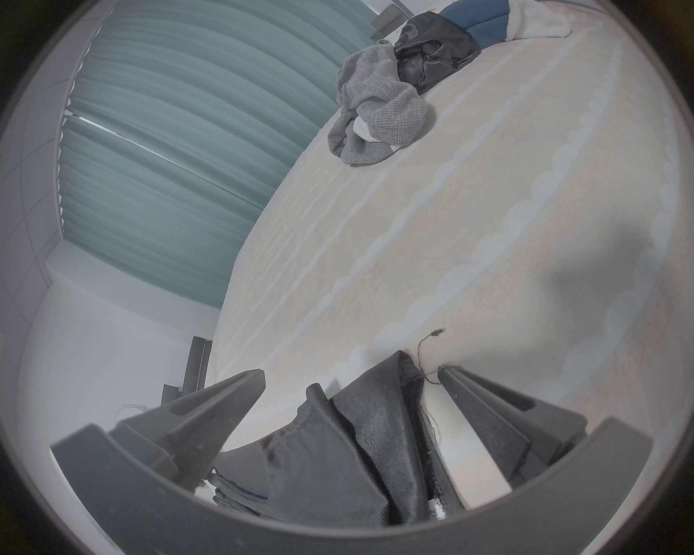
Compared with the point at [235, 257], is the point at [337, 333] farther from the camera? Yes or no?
no
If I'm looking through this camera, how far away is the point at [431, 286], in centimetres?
11.6
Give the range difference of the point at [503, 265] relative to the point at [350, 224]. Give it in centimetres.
-13.5
